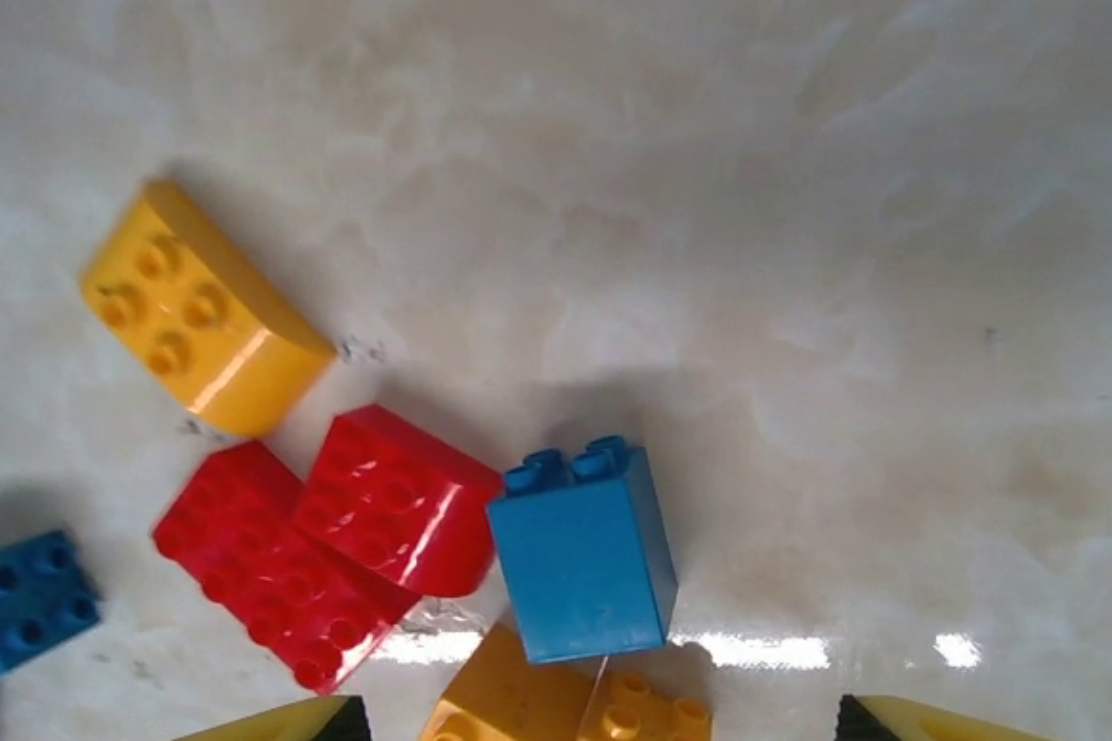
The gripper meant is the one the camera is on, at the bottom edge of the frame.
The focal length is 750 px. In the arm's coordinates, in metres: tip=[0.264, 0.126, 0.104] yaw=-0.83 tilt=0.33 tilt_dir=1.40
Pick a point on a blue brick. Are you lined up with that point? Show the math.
Blue brick: pixel (585, 550)
Going straight down, the gripper lands at: (679, 529)
Gap right in the image ≈ -0.018 m
Gap up in the image ≈ 0.001 m
Image right, in the arm's axes = (cos(yaw), sin(yaw)) = (cos(-0.83), sin(-0.83)) = (0.675, -0.738)
Image up, in the arm's axes = (-sin(yaw), cos(yaw)) = (0.738, 0.675)
Move = gap right · image right + gap up · image up = -0.018 · (0.675, -0.738) + 0.001 · (0.738, 0.675) = (-0.011, 0.014) m
Target = tip + move = (0.264, 0.126) + (-0.011, 0.014) = (0.253, 0.140) m
Distance to move = √((-0.011)² + 0.014²) = 0.018 m
Lined up (within 0.02 m)? 0.018 < 0.02, so yes
